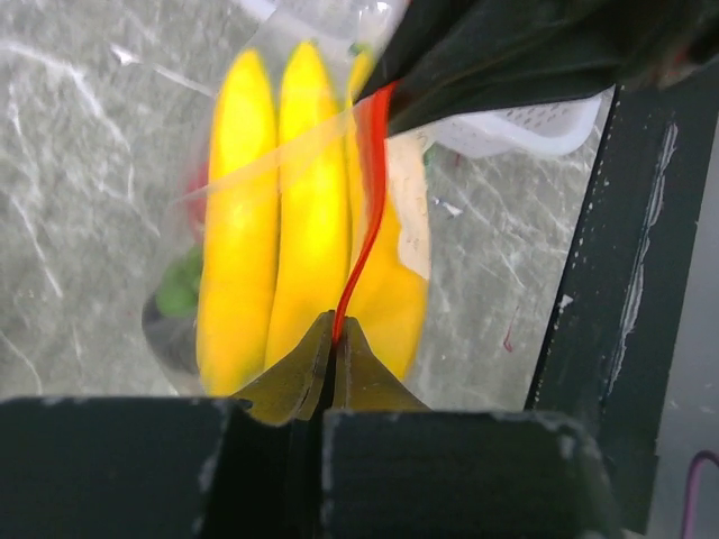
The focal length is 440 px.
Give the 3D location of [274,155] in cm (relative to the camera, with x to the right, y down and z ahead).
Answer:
(-3.6, -5.1, 19.2)

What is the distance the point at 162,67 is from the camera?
35.7 centimetres

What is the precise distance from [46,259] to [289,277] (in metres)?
0.238

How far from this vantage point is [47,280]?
31.2cm

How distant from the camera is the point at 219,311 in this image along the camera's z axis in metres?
0.187

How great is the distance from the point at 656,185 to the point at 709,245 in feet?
0.259

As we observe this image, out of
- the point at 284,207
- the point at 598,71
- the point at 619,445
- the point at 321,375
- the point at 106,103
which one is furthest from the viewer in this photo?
the point at 619,445

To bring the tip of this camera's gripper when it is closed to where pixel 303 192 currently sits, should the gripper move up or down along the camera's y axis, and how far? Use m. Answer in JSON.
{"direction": "up", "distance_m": 0.051}

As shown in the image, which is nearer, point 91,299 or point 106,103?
point 91,299

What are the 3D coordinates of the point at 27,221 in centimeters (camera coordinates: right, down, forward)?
(-24.0, -3.7, 31.6)

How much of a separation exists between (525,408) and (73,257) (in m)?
0.373

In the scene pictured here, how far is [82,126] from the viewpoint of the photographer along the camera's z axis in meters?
0.336

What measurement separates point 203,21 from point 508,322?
14.42 inches

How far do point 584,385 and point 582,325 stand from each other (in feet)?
0.173

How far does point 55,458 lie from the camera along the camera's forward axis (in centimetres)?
3.1

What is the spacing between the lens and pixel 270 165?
0.191 metres

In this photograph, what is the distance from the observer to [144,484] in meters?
0.030

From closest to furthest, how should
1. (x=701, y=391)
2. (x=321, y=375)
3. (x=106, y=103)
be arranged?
1. (x=321, y=375)
2. (x=106, y=103)
3. (x=701, y=391)

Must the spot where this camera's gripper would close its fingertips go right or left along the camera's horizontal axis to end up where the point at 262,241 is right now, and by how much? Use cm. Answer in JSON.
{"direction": "left", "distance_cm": 3.5}

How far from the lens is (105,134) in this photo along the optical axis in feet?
1.109

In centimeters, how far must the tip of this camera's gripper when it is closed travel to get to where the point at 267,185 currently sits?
7.6

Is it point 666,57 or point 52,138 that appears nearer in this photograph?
point 666,57

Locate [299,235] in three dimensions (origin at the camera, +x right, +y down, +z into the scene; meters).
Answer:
(-0.024, -0.015, 0.181)

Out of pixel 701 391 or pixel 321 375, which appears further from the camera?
pixel 701 391

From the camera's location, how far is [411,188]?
0.574ft

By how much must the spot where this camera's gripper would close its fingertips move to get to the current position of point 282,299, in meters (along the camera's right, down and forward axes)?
(-0.025, -0.007, 0.032)
